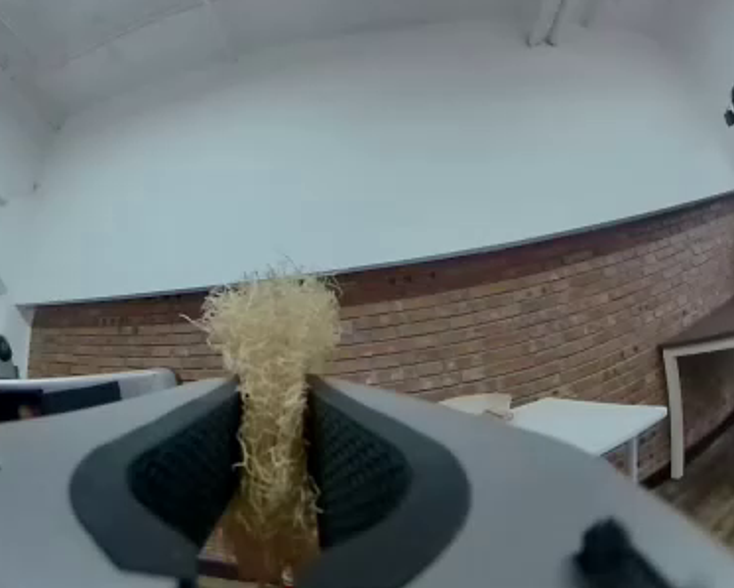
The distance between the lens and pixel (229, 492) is 0.10 m.
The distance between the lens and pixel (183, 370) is 1.28 m.
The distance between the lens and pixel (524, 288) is 1.48 m.
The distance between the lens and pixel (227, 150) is 1.38 m.
